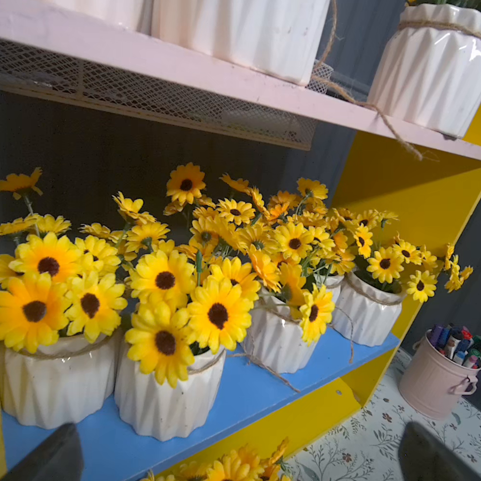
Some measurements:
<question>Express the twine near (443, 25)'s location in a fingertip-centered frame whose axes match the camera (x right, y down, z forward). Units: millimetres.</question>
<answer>158, -216, 155</answer>
